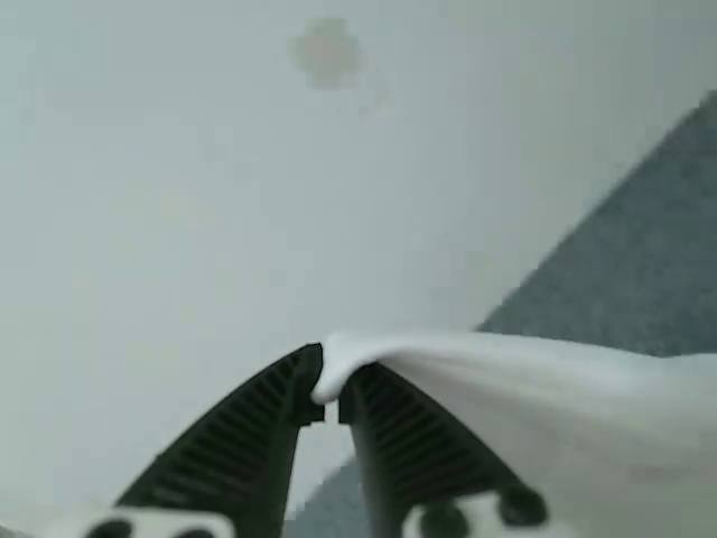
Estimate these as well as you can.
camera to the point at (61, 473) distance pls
Approximately 47.1 centimeters

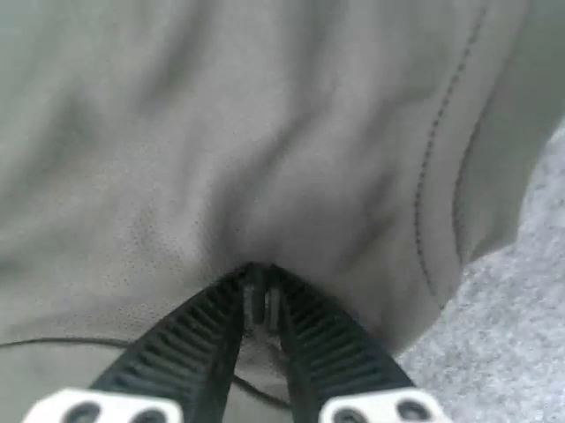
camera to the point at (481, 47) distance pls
Approximately 9.5 centimeters

